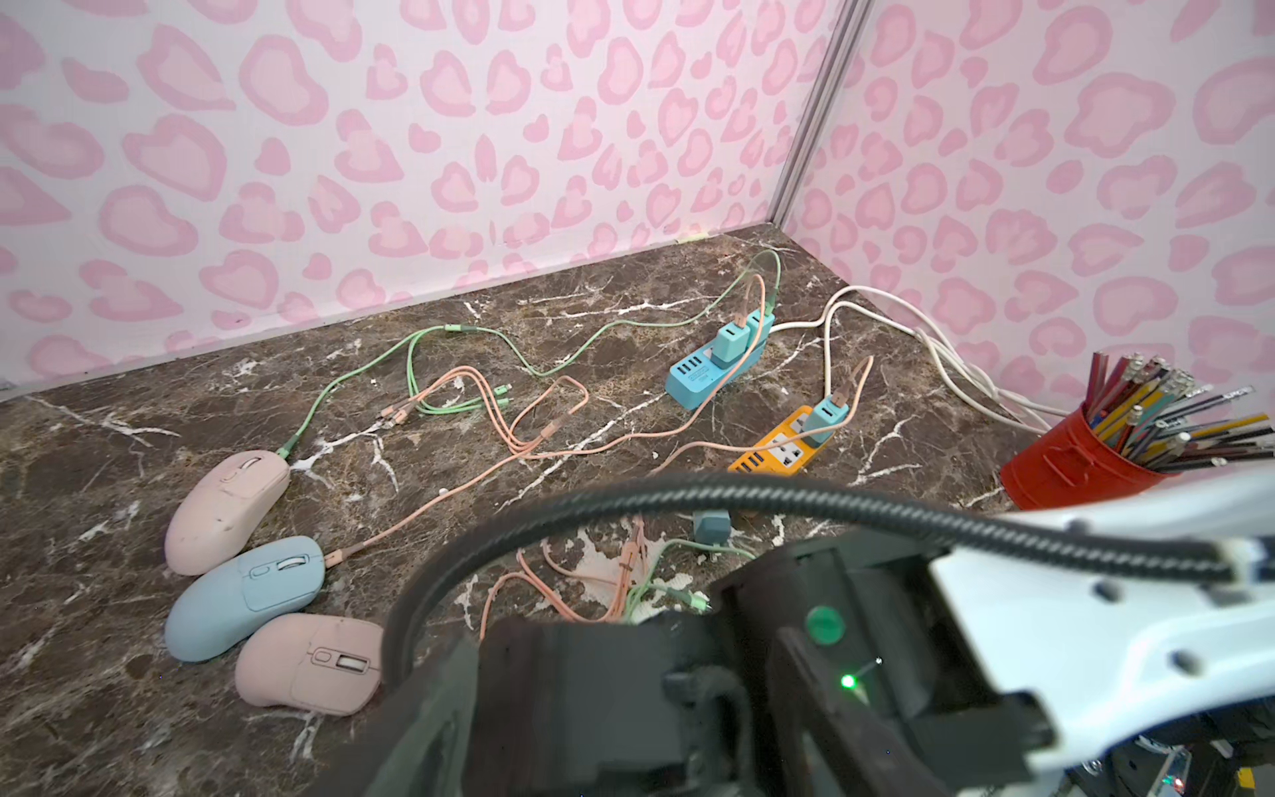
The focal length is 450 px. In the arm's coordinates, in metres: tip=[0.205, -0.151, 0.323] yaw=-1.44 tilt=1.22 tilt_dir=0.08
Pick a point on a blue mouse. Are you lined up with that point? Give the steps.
Blue mouse: at (267, 582)
Where the gripper would land if lowered vertically: (563, 784)
Gap right in the image: about -0.246 m
Gap up in the image: about 0.114 m
Image right, in the arm's axes = (cos(yaw), sin(yaw)) = (cos(-1.44), sin(-1.44)) = (0.130, -0.991)
Image up, in the arm's axes = (-sin(yaw), cos(yaw)) = (0.991, 0.130)
Move = gap right * image right + gap up * image up = -0.246 * (0.130, -0.991) + 0.114 * (0.991, 0.130) = (0.081, 0.259) m
Target = tip + move = (0.205, -0.151) + (0.081, 0.259) = (0.286, 0.108) m
Distance to move = sqrt(0.081^2 + 0.259^2) = 0.271 m
Lined up (within 0.02 m)? 0.271 >= 0.02, so no
